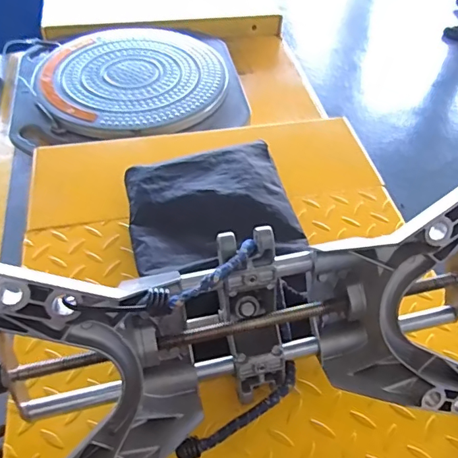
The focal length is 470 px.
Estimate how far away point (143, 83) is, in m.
0.843
